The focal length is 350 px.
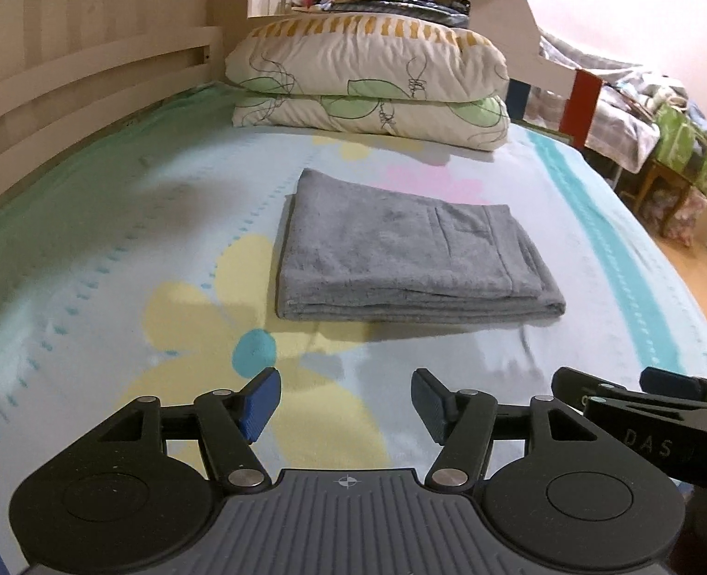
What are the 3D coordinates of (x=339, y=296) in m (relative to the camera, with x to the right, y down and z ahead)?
(-0.012, 0.008, 0.295)

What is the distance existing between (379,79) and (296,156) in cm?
26.2

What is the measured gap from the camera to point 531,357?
0.920 feet

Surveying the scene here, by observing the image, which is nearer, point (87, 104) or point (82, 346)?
point (82, 346)

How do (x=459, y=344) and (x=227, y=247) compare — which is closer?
(x=459, y=344)

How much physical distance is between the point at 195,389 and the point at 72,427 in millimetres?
116

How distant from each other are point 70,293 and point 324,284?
295mm

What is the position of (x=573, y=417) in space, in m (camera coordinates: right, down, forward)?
(0.061, 0.036, 0.075)

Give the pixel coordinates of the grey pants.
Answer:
(405, 251)

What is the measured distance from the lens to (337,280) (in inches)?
11.56

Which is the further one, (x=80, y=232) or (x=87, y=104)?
(x=87, y=104)

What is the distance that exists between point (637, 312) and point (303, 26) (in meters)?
0.910

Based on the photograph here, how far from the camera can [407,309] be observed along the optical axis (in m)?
0.304

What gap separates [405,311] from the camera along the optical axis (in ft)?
0.995

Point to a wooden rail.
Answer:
(72, 71)

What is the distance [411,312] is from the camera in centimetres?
30.4

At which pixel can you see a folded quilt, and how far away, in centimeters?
(368, 89), 65.1 centimeters

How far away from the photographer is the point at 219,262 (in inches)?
13.61

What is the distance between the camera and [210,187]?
478 millimetres

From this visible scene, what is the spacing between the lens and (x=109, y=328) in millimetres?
262

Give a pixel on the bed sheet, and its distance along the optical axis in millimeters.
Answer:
[119,266], 329 millimeters
